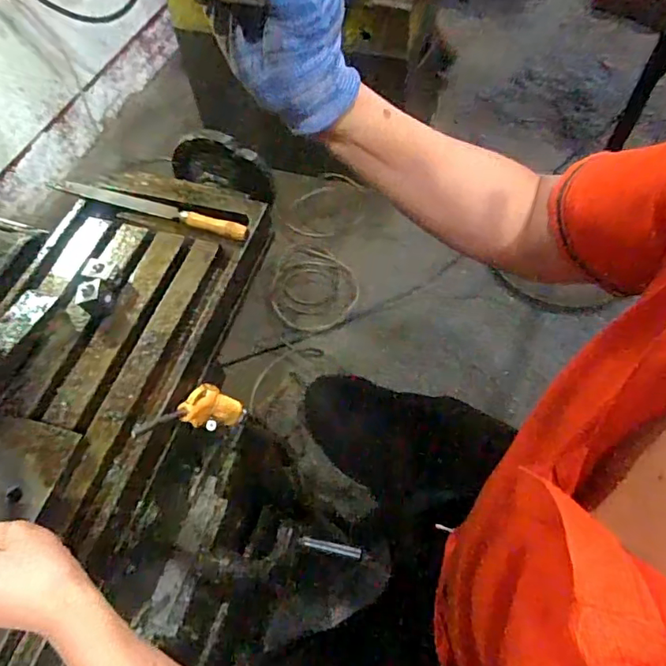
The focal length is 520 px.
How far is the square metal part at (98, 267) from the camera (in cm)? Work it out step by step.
Edge pixels: (84, 266), (114, 270)
True span: about 3.3 cm
Span in pixels = sqrt((114 - 84)^2 + (270 - 266)^2) = 30 px
Depth = focal length * true span / span in pixels = 520 * 3.3 / 30 = 57.2 cm
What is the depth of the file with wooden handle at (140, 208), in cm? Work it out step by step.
Edge pixels: (59, 182), (248, 234)
True span: about 24.0 cm
Span in pixels = sqrt((248 - 59)^2 + (234 - 182)^2) = 196 px
Depth = focal length * true span / span in pixels = 520 * 24.0 / 196 = 63.7 cm
